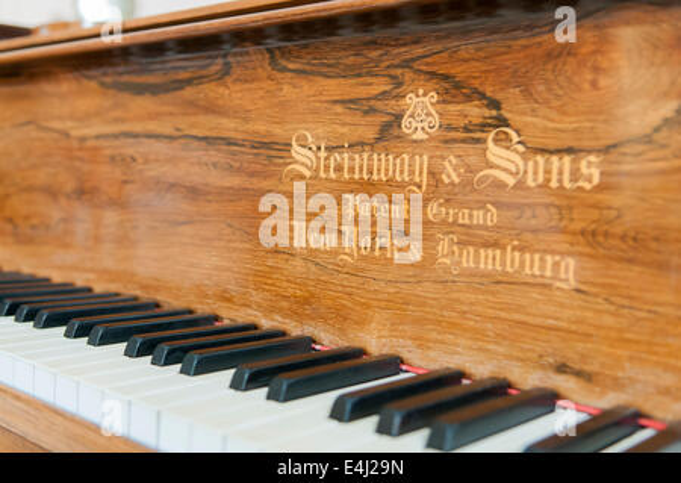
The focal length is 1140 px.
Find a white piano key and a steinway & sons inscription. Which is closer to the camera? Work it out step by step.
White piano key: pixel (267, 412), depth ≈ 58.5 cm
Steinway & sons inscription: pixel (422, 202), depth ≈ 67.5 cm
Compare the depths: 58.5 < 67.5
Closer to the camera: white piano key
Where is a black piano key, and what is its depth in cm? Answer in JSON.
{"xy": [391, 394], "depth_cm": 59.9}
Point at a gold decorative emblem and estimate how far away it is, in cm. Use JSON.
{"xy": [421, 115], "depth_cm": 67.5}
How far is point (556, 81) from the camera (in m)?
0.62
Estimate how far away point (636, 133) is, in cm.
59.2
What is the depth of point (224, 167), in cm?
79.1
